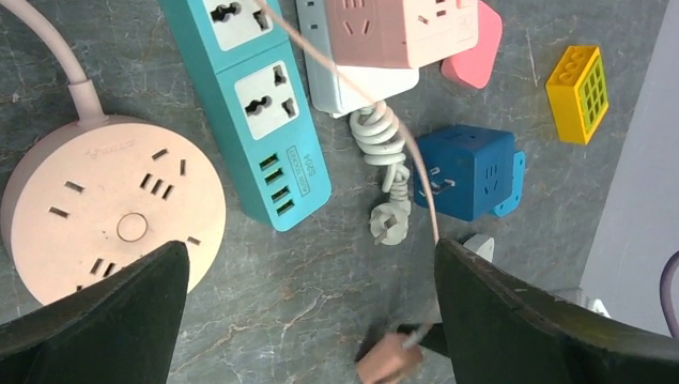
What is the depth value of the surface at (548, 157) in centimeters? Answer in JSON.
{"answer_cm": 57.3}

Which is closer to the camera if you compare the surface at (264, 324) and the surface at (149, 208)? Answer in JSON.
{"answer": "surface at (149, 208)"}

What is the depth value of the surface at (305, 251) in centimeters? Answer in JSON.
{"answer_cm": 33.5}

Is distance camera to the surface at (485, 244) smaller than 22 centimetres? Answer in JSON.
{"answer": false}

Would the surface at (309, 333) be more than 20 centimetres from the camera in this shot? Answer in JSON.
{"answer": true}

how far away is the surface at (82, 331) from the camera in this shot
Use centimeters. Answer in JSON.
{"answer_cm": 7.9}

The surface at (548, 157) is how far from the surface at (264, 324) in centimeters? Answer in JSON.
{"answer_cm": 41.6}

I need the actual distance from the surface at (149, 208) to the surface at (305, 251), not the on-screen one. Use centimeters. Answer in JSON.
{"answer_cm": 13.9}

